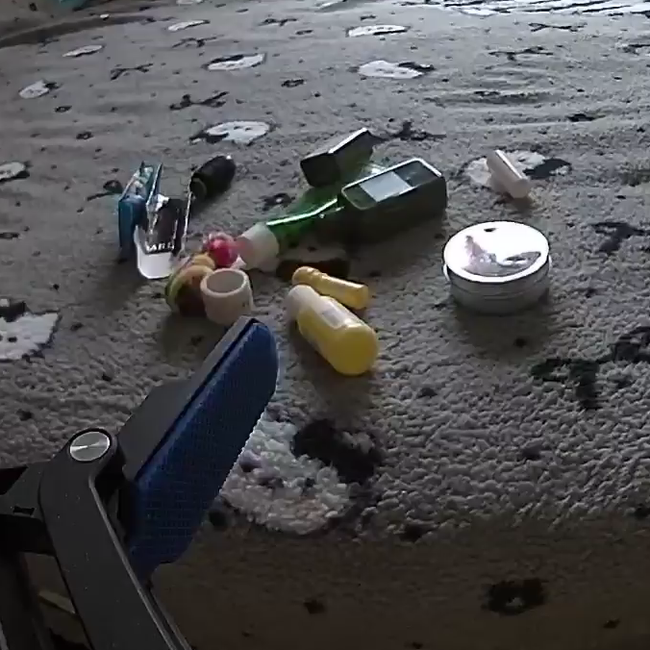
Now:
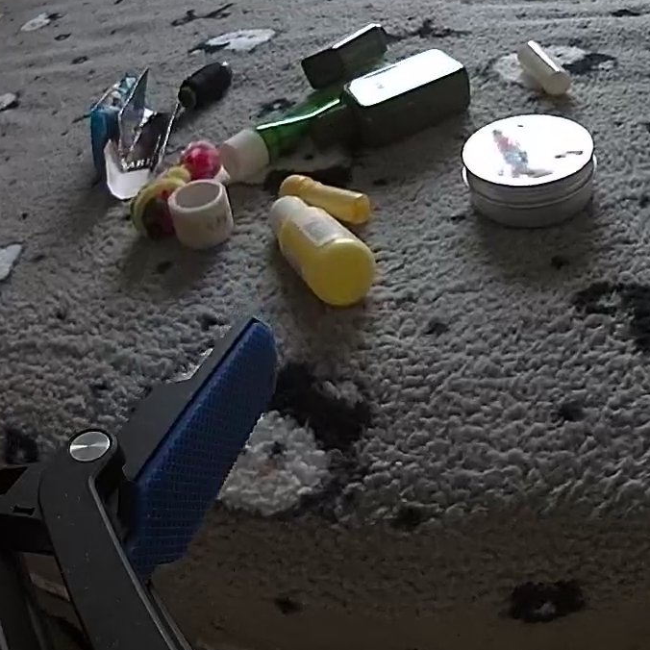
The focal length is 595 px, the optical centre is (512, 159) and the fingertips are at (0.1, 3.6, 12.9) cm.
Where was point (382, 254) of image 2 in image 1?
[381, 334]
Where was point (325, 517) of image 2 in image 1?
[347, 534]
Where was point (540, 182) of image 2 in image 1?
[506, 280]
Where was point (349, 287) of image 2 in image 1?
[359, 362]
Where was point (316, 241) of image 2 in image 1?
[333, 326]
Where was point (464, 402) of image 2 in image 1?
[451, 447]
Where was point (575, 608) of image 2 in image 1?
[538, 601]
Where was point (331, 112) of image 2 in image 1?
[330, 212]
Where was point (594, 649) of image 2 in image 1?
[555, 641]
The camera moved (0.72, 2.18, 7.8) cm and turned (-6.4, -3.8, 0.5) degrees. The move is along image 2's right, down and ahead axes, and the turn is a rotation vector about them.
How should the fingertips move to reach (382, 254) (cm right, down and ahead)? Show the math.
Same point in image 1: (381, 334)
Lens distortion: too large to triangulate
Estimated depth ~ 28.4 cm
Right of the camera ~ -6.4 cm
Down from the camera ~ 4.7 cm
From the fingertips = (right, down, depth) - fingertips = (-6.4, 4.7, 28.4) - (0.1, 3.6, 12.9) = (-6.5, 1.1, 15.5) cm
Is that point where the fingertips would close? no
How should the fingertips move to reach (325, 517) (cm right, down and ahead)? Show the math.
Same point in image 1: (347, 534)
Lens distortion: significant, but it mostly cancels in the depth
Corrected for the turn = (347, 534) rotated by (6.4, 3.8, -0.5) degrees = (400, 443)
Shift in x = 400 - 325 = 75 px
Pixels from centre = 400 - 512 = -112 px
Depth = (focal length * move right - pixels from centre * move ahead) / shift = (595 * 0.72 - (-112) * 7.8) / 75 = (428.4 - (-873.6)) / 75 = 1302 / 75 = 17.4 cm
Right of the camera ~ -6.5 cm
Down from the camera ~ 12.7 cm
From the fingertips = (right, down, depth) - fingertips = (-6.5, 12.7, 17.4) - (0.1, 3.6, 12.9) = (-6.6, 9.1, 4.5) cm
Is that point where the fingertips would close? no
